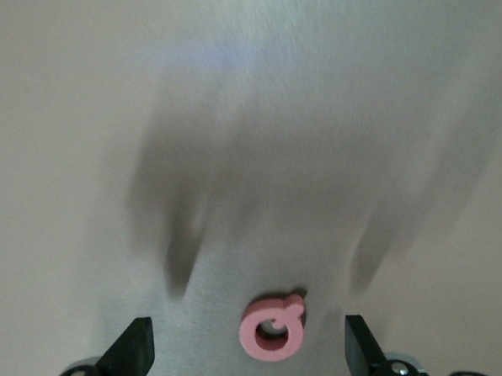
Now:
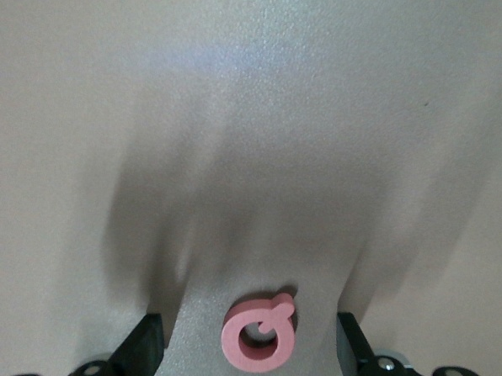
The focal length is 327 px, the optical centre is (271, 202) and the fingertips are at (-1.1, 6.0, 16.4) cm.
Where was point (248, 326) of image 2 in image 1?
[263, 322]
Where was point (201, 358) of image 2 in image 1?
[220, 347]
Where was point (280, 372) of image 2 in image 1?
[290, 361]
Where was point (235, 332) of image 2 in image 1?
[252, 327]
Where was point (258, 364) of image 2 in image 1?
[270, 354]
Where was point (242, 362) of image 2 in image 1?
[256, 352]
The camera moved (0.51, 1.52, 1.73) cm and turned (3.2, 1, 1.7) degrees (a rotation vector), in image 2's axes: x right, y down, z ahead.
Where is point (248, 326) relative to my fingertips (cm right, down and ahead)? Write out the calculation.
Same point in image 1: (263, 322)
Lens distortion: small
With the camera's turn undone = (263, 322) rotated by (-3.2, -1, -1.7) degrees = (261, 344)
Shift in y = 344 - 326 = 18 px
Pixels from centre = 344 - 202 = 142 px
Depth = (focal length × move down - pixels from centre × move ahead) / shift = (327 × 1.52 - 142 × 1.73) / 18 = (497.04 - 245.66) / 18 = 251.38 / 18 = 14.0 cm
Right of the camera = (x - centre x) × depth / focal length = (248 - 271) × 14.0 / 327 = -1.0 cm
Down from the camera = (y - centre y) × depth / focal length = (326 - 202) × 14.0 / 327 = 5.3 cm
From the fingertips = (right, down, depth) - fingertips = (-1.0, 5.3, 14.0) - (-1.1, 6.0, 16.4) = (0.1, -0.7, -2.4) cm
If I closed now, would that point be between the fingertips? yes
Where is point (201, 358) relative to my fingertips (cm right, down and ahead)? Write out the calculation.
Same point in image 1: (220, 347)
Lens distortion: small
With the camera's turn undone = (220, 347) rotated by (-3.2, -1, -1.7) degrees = (217, 371)
Shift in x = 217 - 201 = 16 px
Pixels from centre = 217 - 271 = -54 px
Depth = (focal length × move right - pixels from centre × move ahead) / shift = (327 × 0.51 - (-54) × 1.73) / 16 = (166.77 - (-93.42)) / 16 = 260.19 / 16 = 16.3 cm
Right of the camera = (x - centre x) × depth / focal length = (201 - 271) × 16.3 / 327 = -3.5 cm
Down from the camera = (y - centre y) × depth / focal length = (358 - 202) × 16.3 / 327 = 7.8 cm
From the fingertips = (right, down, depth) - fingertips = (-3.5, 7.8, 16.3) - (-1.1, 6.0, 16.4) = (-2.4, 1.8, -0.1) cm
If I closed now, would that point be between the fingertips? maybe
